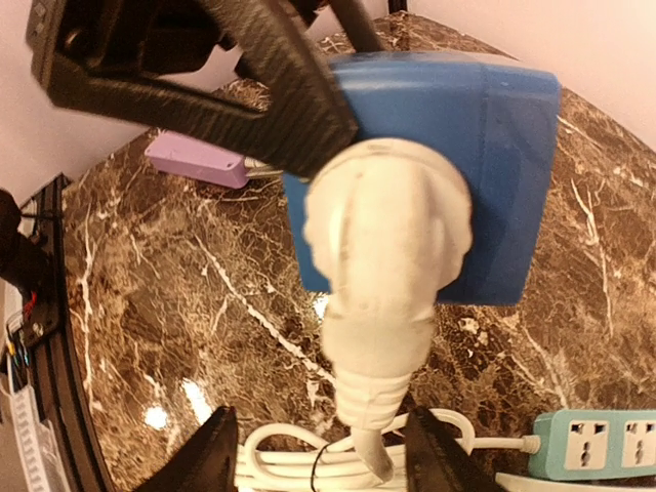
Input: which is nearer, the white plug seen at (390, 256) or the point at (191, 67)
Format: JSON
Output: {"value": "white plug seen at (390, 256)"}
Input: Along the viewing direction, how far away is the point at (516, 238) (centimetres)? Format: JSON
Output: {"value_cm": 6.9}
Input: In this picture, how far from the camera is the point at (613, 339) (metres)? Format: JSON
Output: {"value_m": 0.213}
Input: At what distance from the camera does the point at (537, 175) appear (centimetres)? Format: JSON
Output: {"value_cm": 6.1}
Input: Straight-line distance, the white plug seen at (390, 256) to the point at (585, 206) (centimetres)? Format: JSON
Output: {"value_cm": 34.7}
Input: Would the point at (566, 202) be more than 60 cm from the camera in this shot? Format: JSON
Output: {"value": false}
